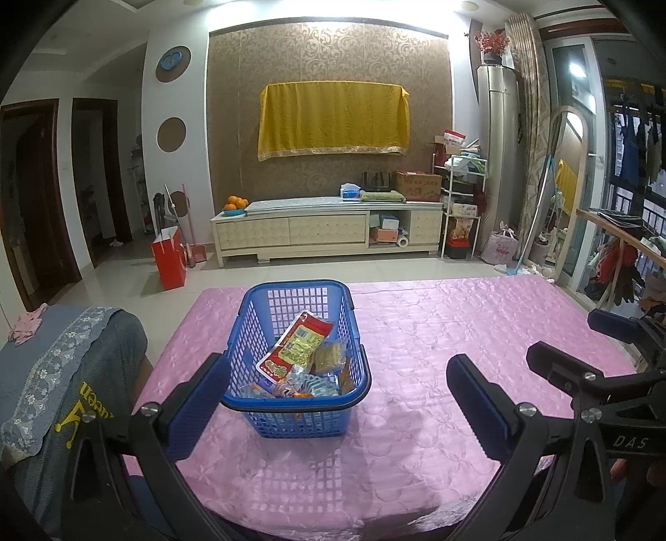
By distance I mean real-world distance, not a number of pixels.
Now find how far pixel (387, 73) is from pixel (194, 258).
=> 2.18 meters
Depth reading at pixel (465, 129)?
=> 1.72 meters
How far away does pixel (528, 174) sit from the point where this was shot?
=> 1.51 meters
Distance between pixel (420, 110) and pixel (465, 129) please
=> 0.43 meters
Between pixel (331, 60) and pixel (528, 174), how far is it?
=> 1.81 meters
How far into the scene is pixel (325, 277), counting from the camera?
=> 1.63 meters
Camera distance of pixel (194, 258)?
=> 1.88 meters
